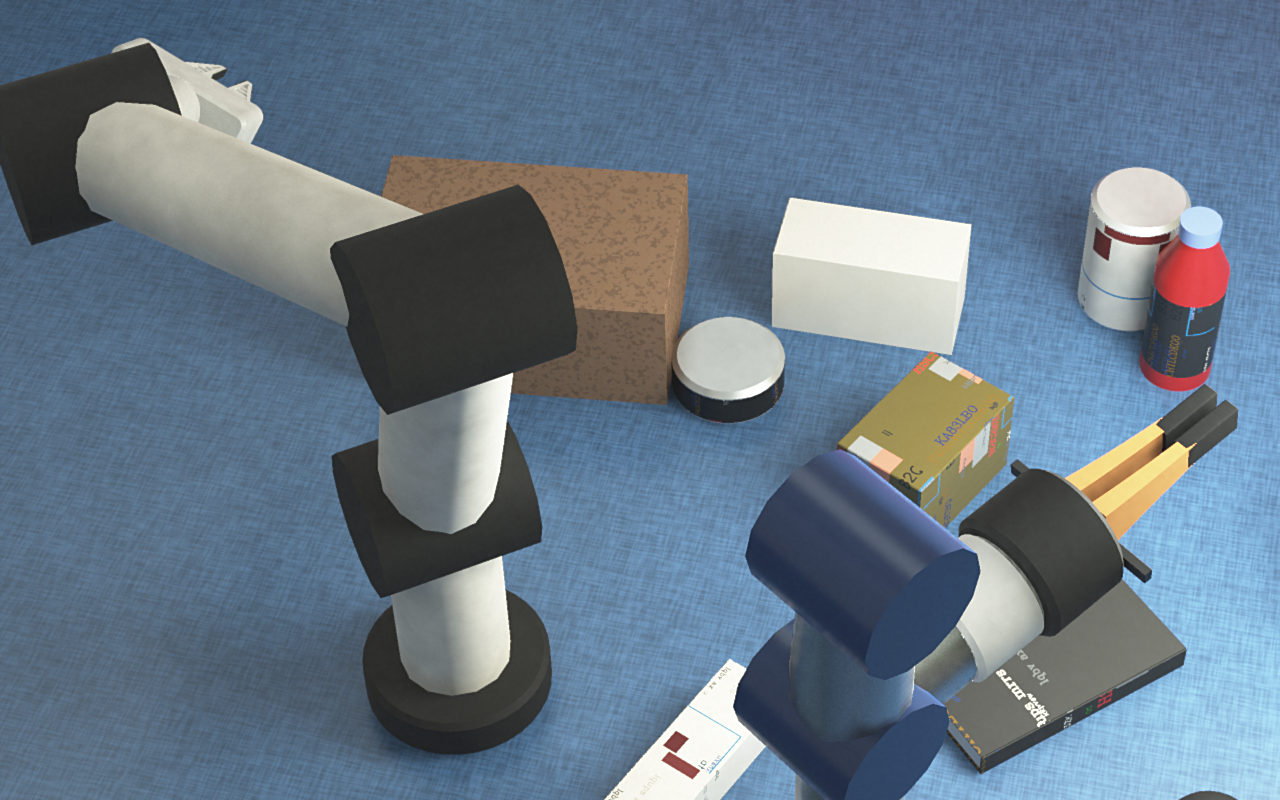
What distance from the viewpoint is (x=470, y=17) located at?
2304 mm

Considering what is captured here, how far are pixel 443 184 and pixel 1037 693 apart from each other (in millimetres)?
601

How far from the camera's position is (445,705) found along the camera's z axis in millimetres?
1766

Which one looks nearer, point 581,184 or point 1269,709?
point 1269,709

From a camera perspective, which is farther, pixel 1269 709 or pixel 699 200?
pixel 699 200

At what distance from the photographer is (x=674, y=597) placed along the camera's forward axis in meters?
1.867

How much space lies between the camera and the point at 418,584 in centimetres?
165.8

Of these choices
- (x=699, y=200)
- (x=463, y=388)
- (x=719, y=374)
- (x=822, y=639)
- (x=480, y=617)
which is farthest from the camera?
(x=699, y=200)

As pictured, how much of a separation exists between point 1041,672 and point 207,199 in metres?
0.666

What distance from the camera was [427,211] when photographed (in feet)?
6.545

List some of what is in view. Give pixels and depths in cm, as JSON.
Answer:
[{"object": "bottle", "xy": [1186, 304], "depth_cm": 191.9}]

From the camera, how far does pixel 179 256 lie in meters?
2.112

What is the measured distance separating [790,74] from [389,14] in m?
0.359

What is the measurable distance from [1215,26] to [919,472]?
64.3 cm

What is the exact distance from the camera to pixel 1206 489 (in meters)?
1.922

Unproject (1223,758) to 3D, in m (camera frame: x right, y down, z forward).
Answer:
(0.390, 0.240, 1.764)

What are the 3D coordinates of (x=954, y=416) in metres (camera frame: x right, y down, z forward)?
(0.224, 0.012, 1.875)

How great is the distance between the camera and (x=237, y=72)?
2262mm
